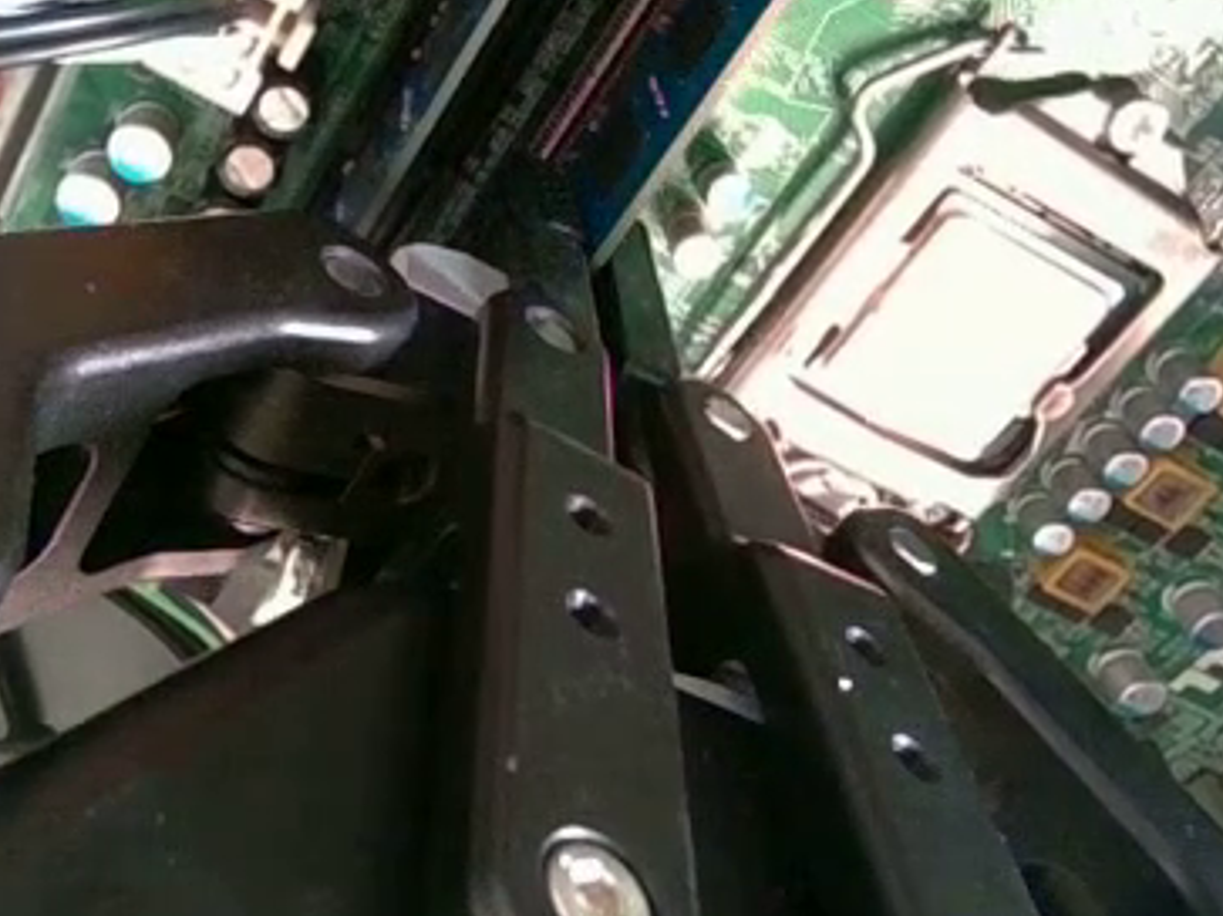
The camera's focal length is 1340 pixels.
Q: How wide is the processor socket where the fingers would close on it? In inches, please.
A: 2.2
